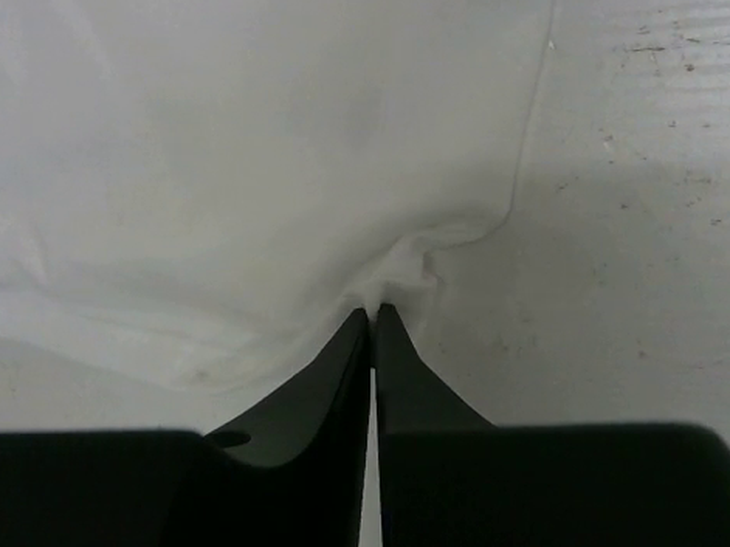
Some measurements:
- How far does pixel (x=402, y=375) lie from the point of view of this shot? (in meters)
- 0.101 m
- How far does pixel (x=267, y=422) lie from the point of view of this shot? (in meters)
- 0.083 m
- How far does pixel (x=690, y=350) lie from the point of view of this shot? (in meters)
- 0.129 m
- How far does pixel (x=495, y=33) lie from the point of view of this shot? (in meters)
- 0.136 m
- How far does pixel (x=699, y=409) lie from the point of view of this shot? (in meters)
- 0.131 m
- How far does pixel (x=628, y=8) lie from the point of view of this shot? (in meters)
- 0.122 m
